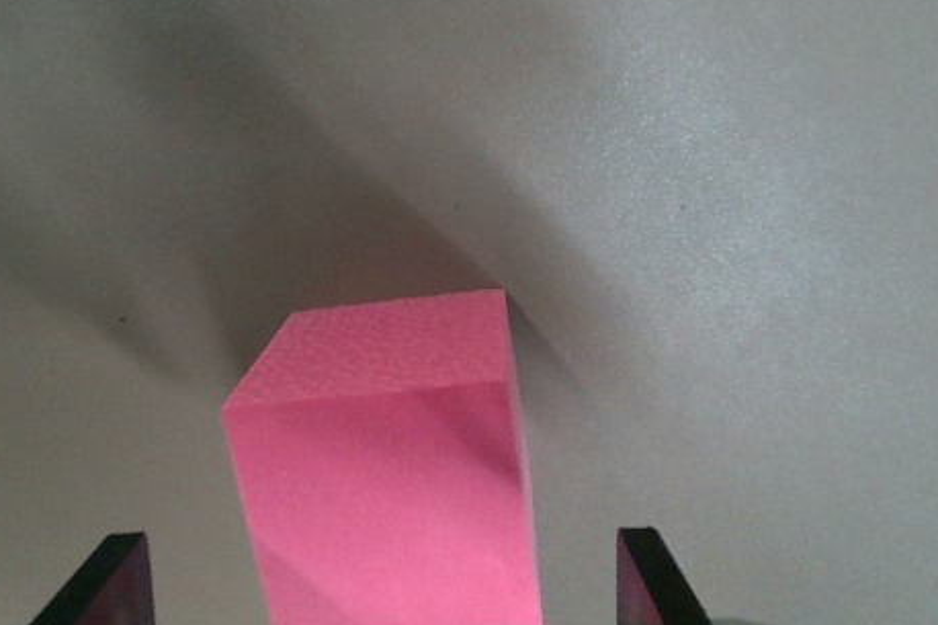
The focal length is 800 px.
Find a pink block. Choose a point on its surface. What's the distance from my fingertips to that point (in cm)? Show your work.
Where the fingertips would meet: pixel (387, 539), depth ≈ 16.4 cm
Pink block: pixel (373, 427), depth ≈ 15.1 cm
Forward = object depth - fingertip depth = 15.1 - 16.4 = -1.3 cm
Right of the fingertips ≈ -0.2 cm
Down from the fingertips ≈ -2.6 cm
Distance = √(forward² + right² + down²) = √((-1.3)² + (-0.2)² + (-2.6)²) = 2.9 cm
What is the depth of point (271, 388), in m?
0.161
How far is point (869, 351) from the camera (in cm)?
20.8
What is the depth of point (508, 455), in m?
0.151
